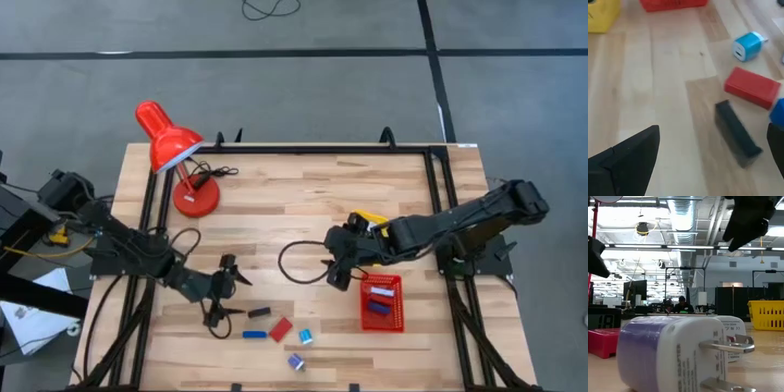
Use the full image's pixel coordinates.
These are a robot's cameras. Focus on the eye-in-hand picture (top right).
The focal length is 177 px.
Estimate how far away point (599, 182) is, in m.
0.052
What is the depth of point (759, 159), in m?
0.179
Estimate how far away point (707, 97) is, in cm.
22.6
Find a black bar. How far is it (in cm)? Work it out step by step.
Location: (738, 133)
Edge pixels: (715, 106), (752, 159)
Size in pixels = √((752 - 715)² + (159 - 106)²) = 65 px
Real size ≈ 6.0 cm
Distance = focal length × real size / size in pixels = 177 × 6.0 / 65 = 16.3 cm
